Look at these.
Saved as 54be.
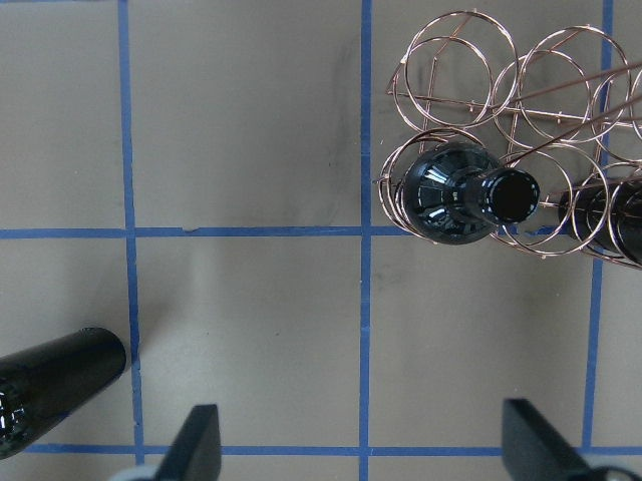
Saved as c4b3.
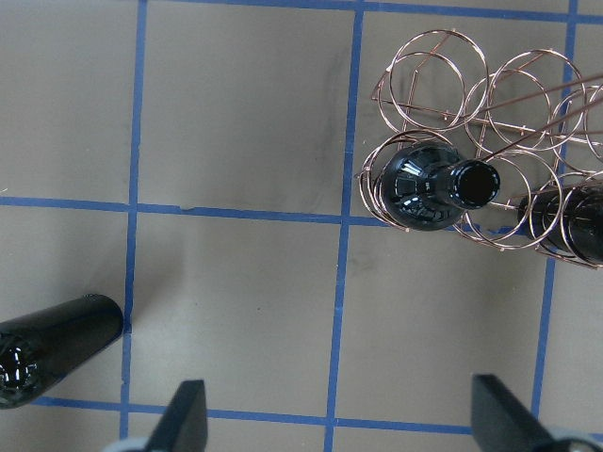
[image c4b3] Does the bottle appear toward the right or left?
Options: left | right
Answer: left
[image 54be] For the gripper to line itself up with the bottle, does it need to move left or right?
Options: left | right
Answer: left
